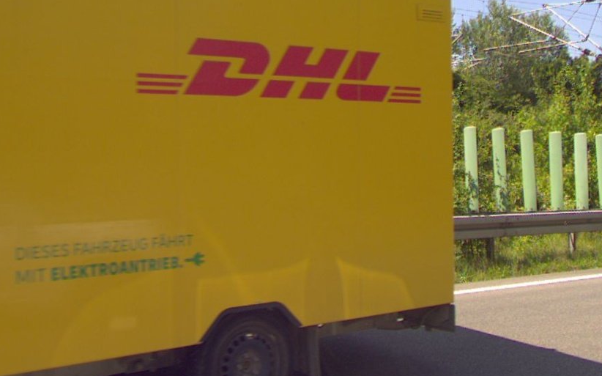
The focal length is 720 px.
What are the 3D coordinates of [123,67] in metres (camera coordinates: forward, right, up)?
(3.74, -0.95, 0.61)

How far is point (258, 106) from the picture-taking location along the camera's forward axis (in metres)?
3.99

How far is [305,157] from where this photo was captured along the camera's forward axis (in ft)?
13.8

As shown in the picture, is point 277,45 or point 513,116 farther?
point 513,116

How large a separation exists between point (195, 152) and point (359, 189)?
1165 mm

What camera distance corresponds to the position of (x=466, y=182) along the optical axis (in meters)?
5.04

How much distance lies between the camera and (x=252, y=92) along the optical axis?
3.96 meters

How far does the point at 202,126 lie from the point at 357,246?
4.19ft

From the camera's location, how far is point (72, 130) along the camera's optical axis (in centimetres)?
408

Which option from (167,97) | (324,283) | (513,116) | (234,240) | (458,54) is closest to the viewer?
(167,97)

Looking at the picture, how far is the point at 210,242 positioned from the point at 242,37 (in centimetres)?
108

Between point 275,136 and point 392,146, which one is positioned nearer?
point 275,136

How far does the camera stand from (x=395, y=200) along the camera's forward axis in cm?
465

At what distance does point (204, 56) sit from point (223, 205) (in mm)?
774

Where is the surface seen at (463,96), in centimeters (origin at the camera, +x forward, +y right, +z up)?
(500, 108, 60)

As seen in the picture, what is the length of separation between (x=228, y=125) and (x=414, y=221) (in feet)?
5.01

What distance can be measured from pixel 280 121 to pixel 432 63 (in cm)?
126

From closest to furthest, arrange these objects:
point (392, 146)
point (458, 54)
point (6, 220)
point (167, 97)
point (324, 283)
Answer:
1. point (6, 220)
2. point (167, 97)
3. point (324, 283)
4. point (392, 146)
5. point (458, 54)

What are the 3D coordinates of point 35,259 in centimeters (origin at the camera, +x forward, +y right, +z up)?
(337, -128, -33)

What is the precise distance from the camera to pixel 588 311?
734 cm

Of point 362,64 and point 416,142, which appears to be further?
point 416,142

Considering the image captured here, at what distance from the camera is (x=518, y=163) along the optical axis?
212 inches

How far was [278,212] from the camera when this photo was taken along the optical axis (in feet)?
13.5
